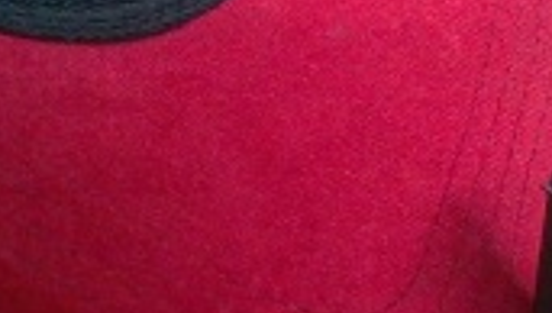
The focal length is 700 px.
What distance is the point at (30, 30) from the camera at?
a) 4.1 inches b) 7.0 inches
a)
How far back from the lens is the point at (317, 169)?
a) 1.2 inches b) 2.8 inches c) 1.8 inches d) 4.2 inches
d)
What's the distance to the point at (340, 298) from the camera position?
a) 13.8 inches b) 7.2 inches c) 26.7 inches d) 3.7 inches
d)
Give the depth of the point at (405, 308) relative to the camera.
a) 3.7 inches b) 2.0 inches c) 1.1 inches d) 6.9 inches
a)
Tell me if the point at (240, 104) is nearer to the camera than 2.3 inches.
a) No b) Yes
a)
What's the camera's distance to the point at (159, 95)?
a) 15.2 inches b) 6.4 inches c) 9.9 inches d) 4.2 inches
d)
